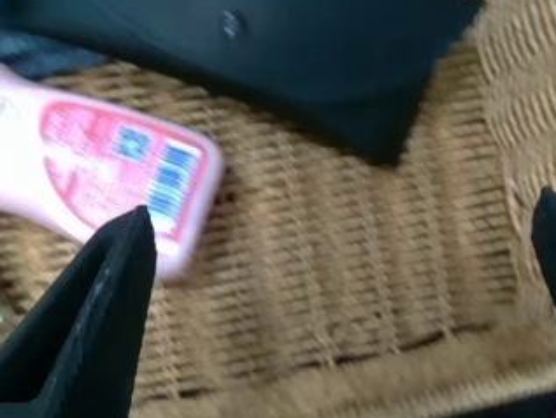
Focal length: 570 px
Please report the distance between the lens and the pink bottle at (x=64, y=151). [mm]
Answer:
Around 191 mm
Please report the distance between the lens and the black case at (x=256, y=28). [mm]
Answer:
Around 202 mm
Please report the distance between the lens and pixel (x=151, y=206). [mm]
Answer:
Around 195 mm
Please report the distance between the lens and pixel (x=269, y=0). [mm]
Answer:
Around 200 mm
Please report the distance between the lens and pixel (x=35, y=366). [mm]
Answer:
Around 81 mm
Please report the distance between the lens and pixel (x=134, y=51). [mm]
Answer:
Around 207 mm
